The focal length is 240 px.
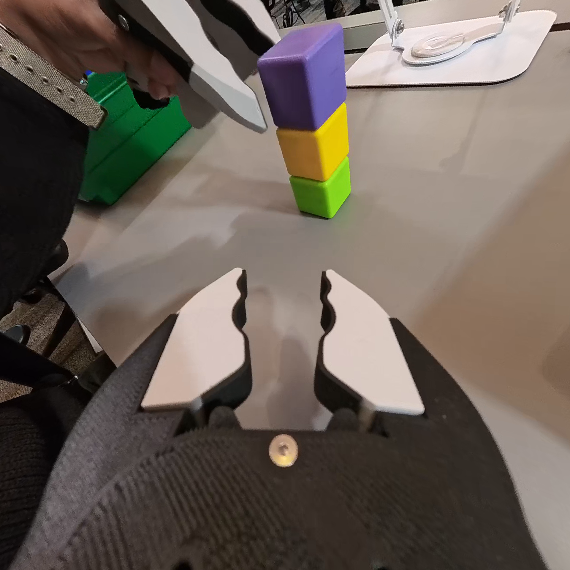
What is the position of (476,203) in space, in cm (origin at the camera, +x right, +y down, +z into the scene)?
(16.0, -6.8, 20.0)

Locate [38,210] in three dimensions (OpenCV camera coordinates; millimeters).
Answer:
(-220, -66, 213)

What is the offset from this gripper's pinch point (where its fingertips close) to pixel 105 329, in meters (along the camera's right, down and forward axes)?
(-0.187, 0.053, 0.104)

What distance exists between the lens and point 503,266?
0.168 metres

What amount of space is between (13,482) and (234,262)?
0.218 metres

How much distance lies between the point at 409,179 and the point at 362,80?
0.227 m

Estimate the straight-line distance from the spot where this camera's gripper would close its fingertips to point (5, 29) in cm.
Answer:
24.0

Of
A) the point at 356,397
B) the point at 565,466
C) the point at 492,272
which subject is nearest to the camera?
the point at 356,397

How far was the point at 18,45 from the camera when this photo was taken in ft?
0.521

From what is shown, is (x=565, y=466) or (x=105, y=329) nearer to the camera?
(x=565, y=466)

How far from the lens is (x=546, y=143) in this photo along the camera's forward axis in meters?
0.209

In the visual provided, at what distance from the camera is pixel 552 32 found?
0.933 ft

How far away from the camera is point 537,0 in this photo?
329 mm

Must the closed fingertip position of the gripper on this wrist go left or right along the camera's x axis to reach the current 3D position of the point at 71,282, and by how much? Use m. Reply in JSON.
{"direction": "left", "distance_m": 0.275}

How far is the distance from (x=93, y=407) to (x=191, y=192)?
33.0 centimetres

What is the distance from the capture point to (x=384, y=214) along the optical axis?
0.221 meters

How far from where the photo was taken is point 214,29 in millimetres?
182

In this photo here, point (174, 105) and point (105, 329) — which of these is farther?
point (174, 105)

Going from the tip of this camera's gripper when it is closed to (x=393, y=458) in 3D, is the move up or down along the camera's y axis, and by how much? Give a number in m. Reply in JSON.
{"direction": "down", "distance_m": 0.043}

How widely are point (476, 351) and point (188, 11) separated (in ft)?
0.888

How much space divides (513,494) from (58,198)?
338 mm

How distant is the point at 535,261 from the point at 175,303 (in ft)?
0.960

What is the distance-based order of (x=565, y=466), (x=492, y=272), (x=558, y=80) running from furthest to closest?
(x=558, y=80) > (x=492, y=272) > (x=565, y=466)

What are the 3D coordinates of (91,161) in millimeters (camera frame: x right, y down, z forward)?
(-272, -175, 337)

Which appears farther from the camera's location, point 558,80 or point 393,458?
point 558,80

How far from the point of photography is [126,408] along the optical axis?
0.201ft

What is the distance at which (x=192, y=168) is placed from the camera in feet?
1.218
